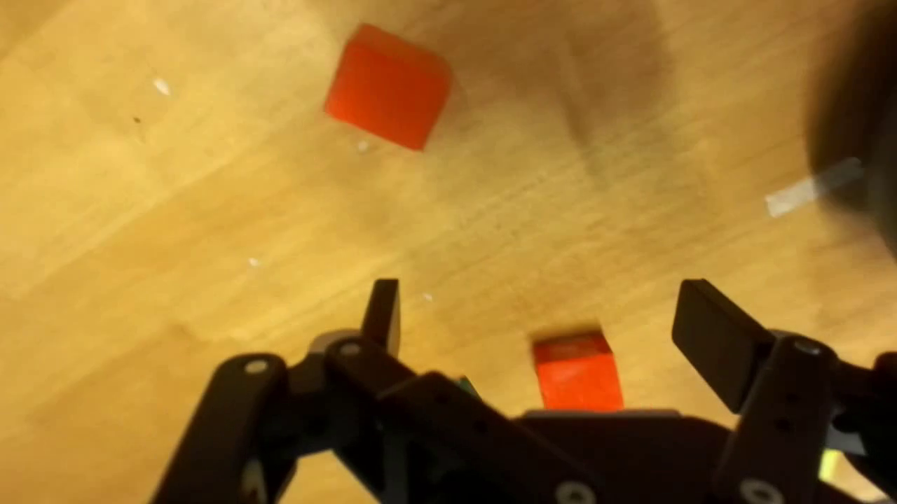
depth of the small red block at (387,96)
Round it.
7 inches

0.6 inches of clearance, enough for the small red block at (387,96)?
No

